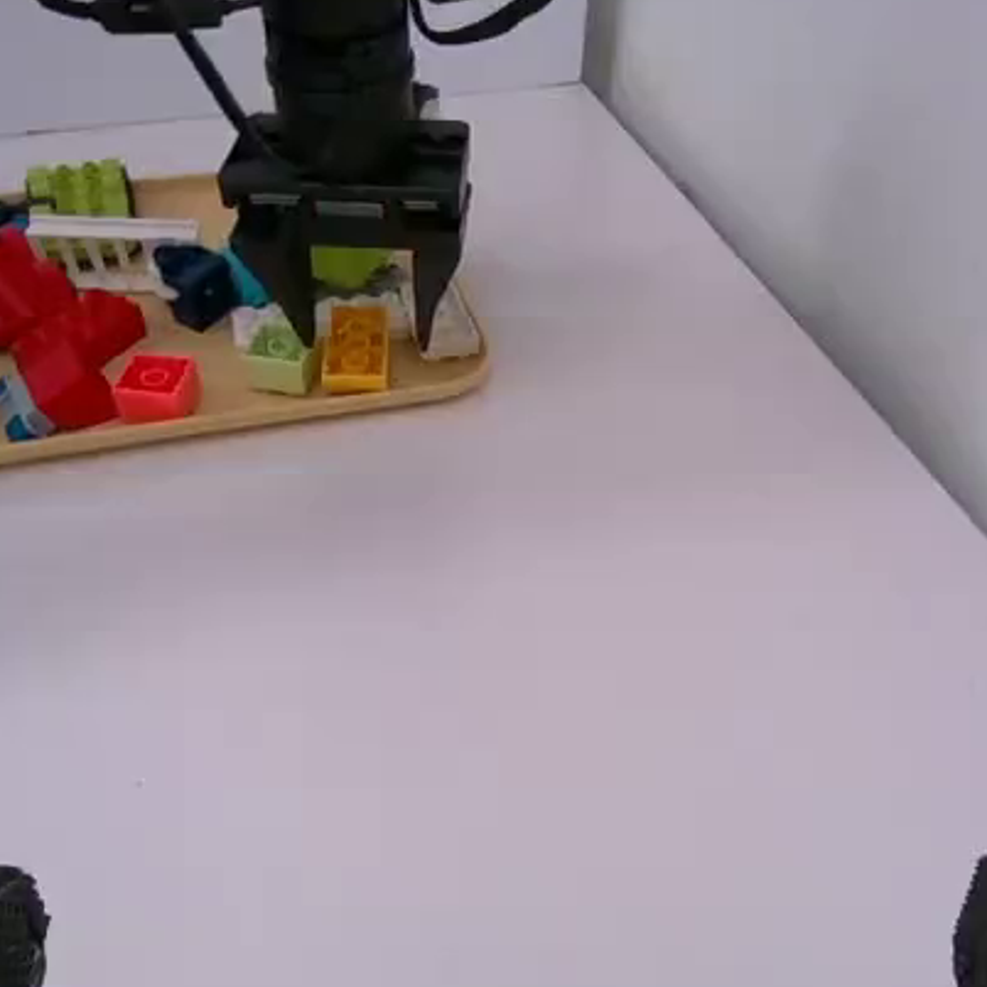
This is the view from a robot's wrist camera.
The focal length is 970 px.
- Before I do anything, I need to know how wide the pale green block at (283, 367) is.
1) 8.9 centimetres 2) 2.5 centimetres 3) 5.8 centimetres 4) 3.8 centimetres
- 4
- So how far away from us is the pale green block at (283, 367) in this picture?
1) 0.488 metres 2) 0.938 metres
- 1
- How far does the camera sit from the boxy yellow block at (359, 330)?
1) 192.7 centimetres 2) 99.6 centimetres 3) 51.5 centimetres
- 3
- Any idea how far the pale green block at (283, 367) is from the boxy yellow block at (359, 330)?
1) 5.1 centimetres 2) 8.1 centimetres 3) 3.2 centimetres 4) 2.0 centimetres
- 1
